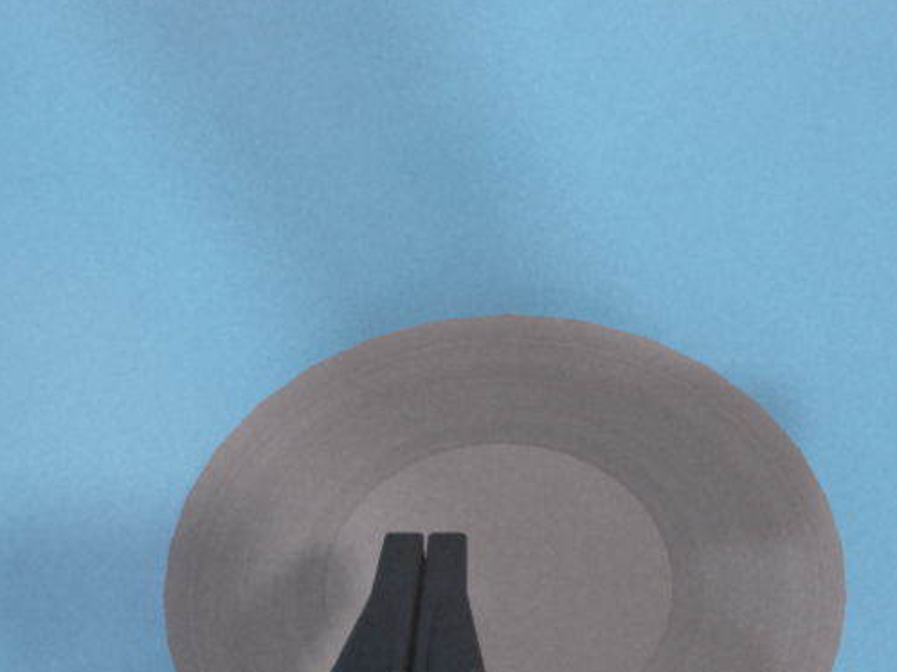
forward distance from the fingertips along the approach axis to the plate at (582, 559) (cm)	5.5
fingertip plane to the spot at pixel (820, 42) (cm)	5.7
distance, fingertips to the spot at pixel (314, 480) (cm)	5.7
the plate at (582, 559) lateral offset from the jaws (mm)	39 right
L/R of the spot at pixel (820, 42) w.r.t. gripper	right
